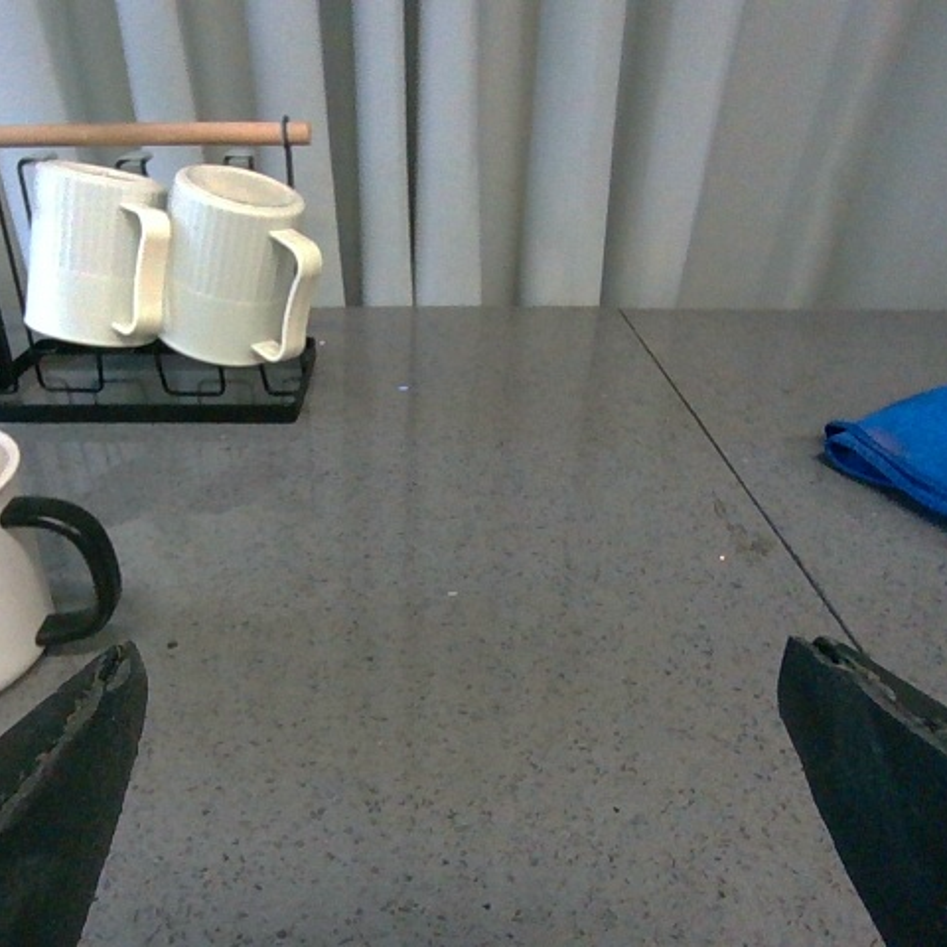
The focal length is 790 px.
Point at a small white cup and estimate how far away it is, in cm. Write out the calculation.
Pixel: (101, 225)
Opposite edges: (91, 344), (105, 169)
Apparent span = sqrt((105 - 91)^2 + (344 - 169)^2) = 176 px
Real span: about 10.2 cm
Depth = focal length * real span / apparent span = 790 * 10.2 / 176 = 45.8 cm
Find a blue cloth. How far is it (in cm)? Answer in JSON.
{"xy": [934, 444], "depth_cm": 42.6}
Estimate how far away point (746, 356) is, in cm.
62.2
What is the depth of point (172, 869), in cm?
24.6
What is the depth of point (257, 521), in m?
0.420
